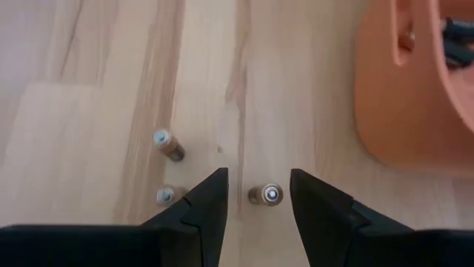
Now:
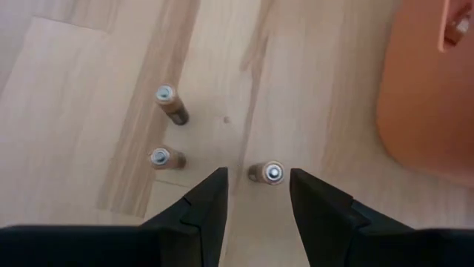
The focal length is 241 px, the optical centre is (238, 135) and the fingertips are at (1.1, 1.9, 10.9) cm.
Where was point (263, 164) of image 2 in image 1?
[261, 187]
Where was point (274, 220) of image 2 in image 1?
[278, 238]
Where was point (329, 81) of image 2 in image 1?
[308, 97]
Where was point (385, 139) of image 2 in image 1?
[368, 144]
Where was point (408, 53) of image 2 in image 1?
[373, 64]
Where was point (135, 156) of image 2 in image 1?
[139, 197]
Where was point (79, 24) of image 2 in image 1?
[70, 81]
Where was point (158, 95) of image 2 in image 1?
[156, 139]
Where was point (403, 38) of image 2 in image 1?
[366, 51]
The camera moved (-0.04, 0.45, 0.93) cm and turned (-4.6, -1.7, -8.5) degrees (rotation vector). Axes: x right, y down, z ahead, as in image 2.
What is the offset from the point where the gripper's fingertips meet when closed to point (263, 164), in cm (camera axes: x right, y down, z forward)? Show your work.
In image 1: (261, 187)
Lens distortion: small
Without the rotation = (261, 187) rotated by (4.6, 1.7, 8.5) degrees = (261, 171)
Shift in y = 171 − 164 = 7 px, too small to triangulate
Estimated depth ≈ 13.6 cm
Right of the camera = (x − centre x) × depth / focal length = (263 − 238) × 13.6 / 241 = 1.4 cm
Down from the camera = (y − centre y) × depth / focal length = (164 − 135) × 13.6 / 241 = 1.6 cm
Offset = (right, down, depth) − fingertips = (1.4, 1.6, 13.6) − (1.1, 1.9, 10.9) = (0.3, -0.3, 2.7) cm
Between the fingers? no
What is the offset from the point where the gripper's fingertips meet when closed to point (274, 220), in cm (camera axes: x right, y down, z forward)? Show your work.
In image 1: (278, 238)
Lens distortion: small
Without the rotation = (278, 238) rotated by (4.6, 1.7, 8.5) degrees = (270, 221)
Shift in x = 270 − 274 = -4 px, too small to triangulate
Estimated depth ≈ 13.2 cm
Right of the camera = (x − centre x) × depth / focal length = (274 − 238) × 13.2 / 241 = 2.0 cm
Down from the camera = (y − centre y) × depth / focal length = (220 − 135) × 13.2 / 241 = 4.7 cm
Offset = (right, down, depth) − fingertips = (2.0, 4.7, 13.2) − (1.1, 1.9, 10.9) = (0.9, 2.8, 2.3) cm
Between the fingers? no
